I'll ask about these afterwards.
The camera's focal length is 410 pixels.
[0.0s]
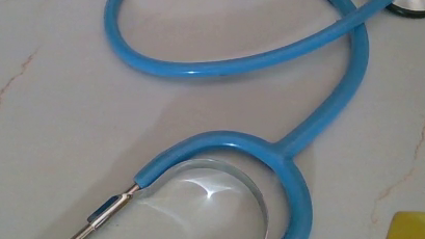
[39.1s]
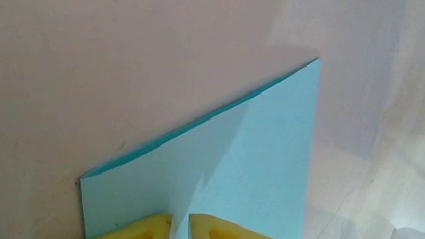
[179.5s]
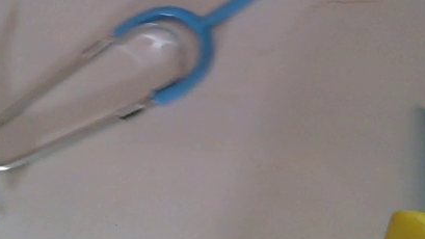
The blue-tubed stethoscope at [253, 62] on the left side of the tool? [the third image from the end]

no

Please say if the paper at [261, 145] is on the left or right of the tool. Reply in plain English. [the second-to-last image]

Pretty sure it's right.

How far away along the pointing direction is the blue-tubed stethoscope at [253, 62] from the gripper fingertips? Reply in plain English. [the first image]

Estimated 0.122 meters.

